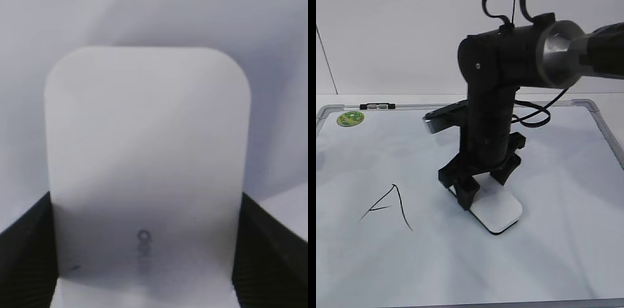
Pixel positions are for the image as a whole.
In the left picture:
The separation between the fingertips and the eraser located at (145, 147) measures 1.3 inches.
